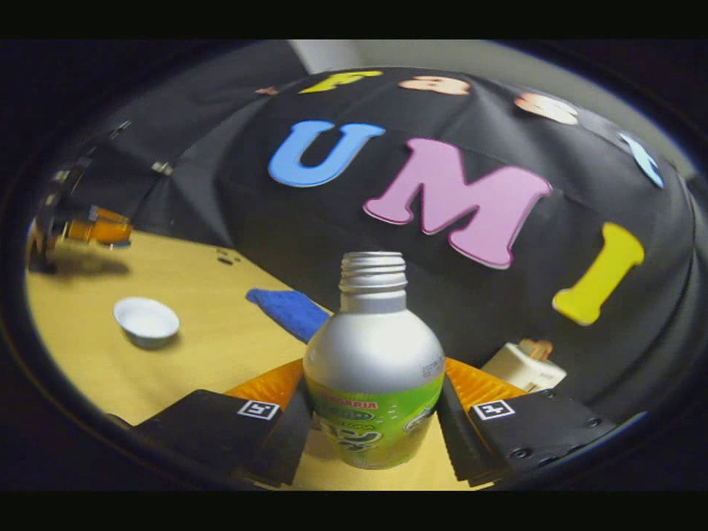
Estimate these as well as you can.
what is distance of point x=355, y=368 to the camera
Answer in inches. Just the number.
3.1
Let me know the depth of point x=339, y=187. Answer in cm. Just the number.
57.1
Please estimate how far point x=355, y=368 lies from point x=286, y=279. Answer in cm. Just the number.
63.6
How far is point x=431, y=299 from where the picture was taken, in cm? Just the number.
51.1
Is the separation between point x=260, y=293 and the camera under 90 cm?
yes
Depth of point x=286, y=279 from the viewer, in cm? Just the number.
68.3
